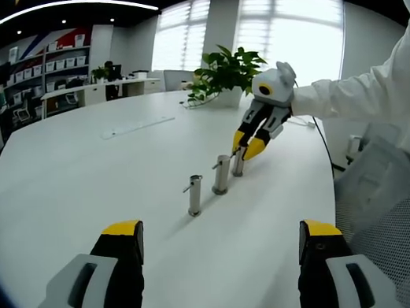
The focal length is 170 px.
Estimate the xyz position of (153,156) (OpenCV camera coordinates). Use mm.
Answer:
(-115, 7, 362)

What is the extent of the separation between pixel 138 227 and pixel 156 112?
645mm

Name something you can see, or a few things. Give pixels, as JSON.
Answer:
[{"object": "grey mesh chair", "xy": [396, 210]}]

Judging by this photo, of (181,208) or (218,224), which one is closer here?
(218,224)

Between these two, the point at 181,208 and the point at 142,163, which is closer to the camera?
the point at 181,208

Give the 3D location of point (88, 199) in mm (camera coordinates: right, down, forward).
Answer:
(-195, 74, 221)

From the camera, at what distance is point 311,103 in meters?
0.29

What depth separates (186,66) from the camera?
120.87 inches

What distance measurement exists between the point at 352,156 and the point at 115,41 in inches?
240.51

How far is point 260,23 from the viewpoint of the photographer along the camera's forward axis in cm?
192.0

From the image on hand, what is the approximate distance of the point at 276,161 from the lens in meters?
0.39

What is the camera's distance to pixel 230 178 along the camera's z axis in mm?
315

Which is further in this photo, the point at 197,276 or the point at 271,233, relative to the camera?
the point at 271,233

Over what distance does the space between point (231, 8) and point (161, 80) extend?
2007mm

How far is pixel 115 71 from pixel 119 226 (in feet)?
12.40

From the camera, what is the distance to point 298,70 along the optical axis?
1876mm

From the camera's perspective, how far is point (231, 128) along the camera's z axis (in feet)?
1.93

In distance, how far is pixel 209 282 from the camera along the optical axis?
13.9 centimetres
